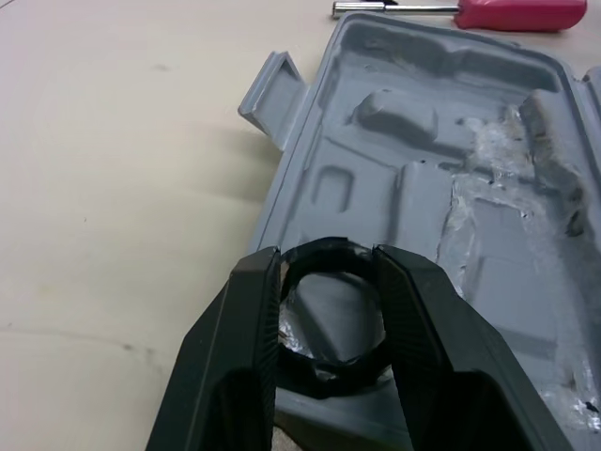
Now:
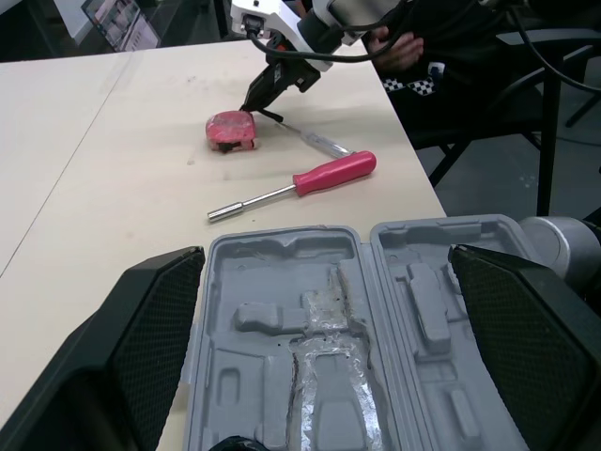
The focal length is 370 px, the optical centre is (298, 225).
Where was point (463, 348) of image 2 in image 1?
out of view
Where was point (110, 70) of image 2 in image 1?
out of view
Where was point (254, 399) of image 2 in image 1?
[372, 215]
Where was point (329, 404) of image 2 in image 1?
[497, 261]
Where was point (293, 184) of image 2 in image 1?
[457, 6]
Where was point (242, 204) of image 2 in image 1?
[385, 7]
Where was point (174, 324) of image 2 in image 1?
on the gripper
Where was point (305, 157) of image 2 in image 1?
out of view
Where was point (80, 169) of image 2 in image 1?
out of view
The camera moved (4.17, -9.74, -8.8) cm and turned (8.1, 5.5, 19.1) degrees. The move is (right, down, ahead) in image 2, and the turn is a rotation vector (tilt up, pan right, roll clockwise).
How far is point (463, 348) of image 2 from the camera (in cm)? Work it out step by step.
In image 1: out of view, so can't triangulate
Depth by eye ≈ 23.3 cm
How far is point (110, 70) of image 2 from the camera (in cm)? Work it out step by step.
In image 1: out of view, so can't triangulate
Depth by eye ≈ 62.3 cm
